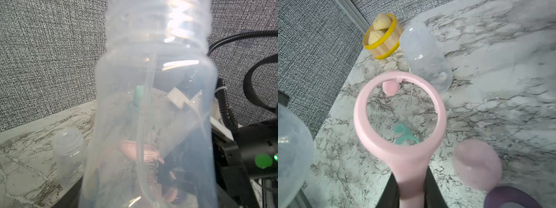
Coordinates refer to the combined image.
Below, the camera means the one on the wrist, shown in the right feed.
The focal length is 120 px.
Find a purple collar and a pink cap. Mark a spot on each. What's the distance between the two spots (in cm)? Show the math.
Purple collar: at (511, 199), depth ≈ 15.1 cm
Pink cap: at (477, 164), depth ≈ 15.6 cm
Gap across the image ≈ 5.5 cm
Depth gap = 15.6 - 15.1 = 0.5 cm
Straight-line distance = sqrt(gap across the image^2 + depth gap^2) = sqrt(5.5^2 + 0.5^2) = 5.5 cm
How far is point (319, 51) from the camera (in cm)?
54.4
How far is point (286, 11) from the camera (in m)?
0.45
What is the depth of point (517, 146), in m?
0.18
